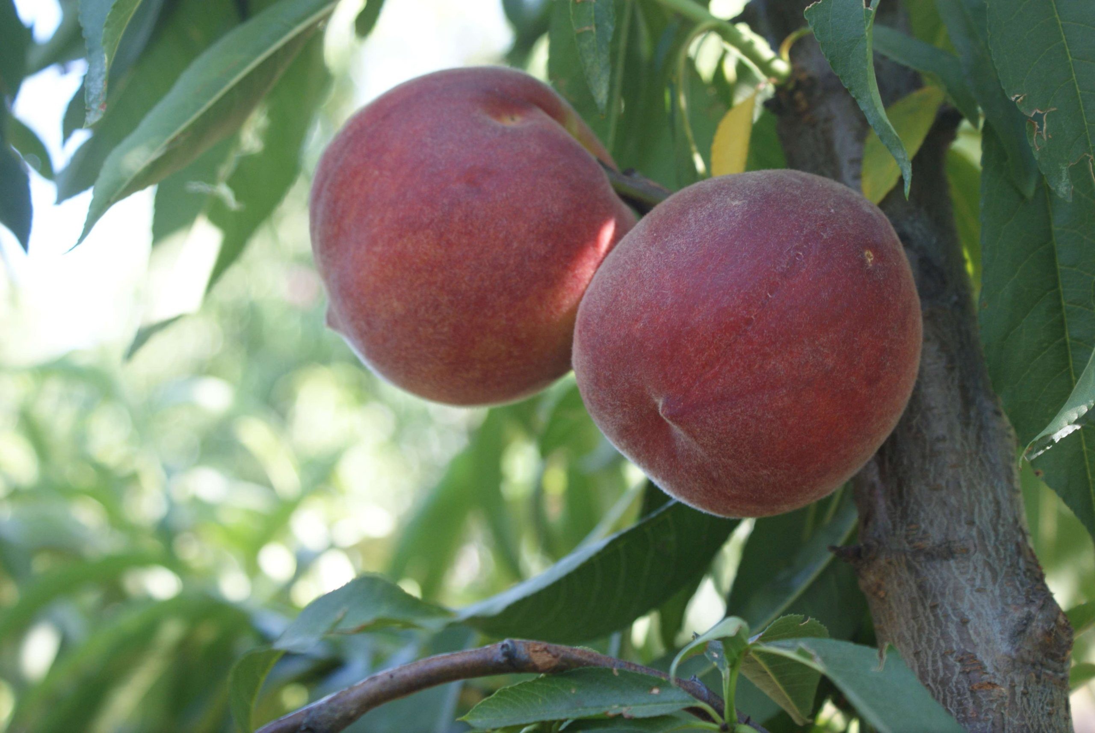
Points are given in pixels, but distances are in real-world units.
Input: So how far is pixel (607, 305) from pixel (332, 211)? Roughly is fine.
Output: 0.08 m
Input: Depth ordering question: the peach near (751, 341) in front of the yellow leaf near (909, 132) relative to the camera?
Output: yes
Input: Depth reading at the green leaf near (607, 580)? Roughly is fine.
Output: 0.33 m
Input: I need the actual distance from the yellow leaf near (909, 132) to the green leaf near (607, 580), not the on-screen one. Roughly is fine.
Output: 0.13 m
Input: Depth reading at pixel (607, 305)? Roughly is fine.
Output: 0.27 m
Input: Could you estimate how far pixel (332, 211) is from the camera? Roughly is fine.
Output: 0.31 m
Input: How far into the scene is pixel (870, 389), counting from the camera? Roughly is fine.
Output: 0.26 m
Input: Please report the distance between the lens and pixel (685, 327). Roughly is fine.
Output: 0.26 m
